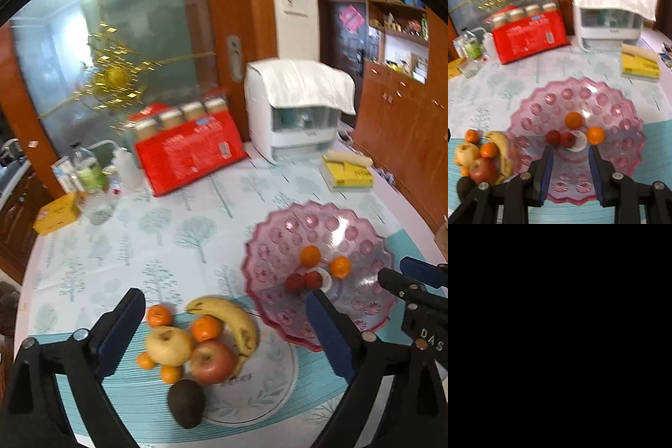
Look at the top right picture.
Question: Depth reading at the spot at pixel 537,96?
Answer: 33.2 centimetres

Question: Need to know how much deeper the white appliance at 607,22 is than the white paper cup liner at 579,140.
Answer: 8.4 centimetres

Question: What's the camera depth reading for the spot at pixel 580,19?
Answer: 39.6 centimetres

